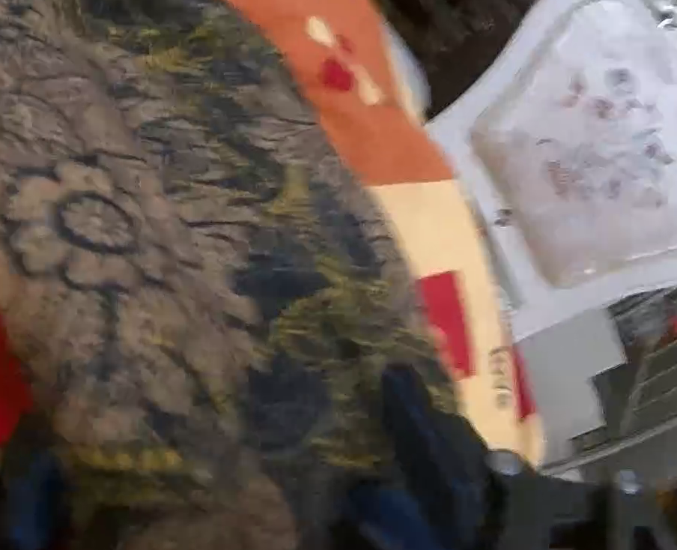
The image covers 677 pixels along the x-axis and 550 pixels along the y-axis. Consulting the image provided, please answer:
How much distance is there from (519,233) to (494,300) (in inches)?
10.85

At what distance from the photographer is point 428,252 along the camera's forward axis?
0.362 metres

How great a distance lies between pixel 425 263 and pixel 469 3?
767 millimetres

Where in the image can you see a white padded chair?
(605,153)

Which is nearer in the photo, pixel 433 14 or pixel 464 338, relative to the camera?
pixel 464 338

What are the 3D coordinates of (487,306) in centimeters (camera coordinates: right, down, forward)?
(13.8, 2.9, 40.5)

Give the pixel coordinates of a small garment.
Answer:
[149,200]

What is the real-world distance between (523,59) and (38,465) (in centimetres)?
69.9

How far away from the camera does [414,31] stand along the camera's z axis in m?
0.910

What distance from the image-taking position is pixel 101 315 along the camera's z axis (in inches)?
3.32

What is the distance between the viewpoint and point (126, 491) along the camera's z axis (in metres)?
0.076

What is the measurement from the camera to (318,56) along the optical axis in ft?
0.962

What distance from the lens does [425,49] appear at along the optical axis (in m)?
0.912

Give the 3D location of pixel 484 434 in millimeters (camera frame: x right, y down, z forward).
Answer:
(123, 129, 346)

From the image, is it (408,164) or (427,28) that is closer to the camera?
(408,164)

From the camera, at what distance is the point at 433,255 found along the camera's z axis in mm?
364

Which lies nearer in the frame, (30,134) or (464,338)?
(30,134)

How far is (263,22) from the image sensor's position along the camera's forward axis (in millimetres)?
252

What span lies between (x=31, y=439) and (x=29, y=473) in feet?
0.033
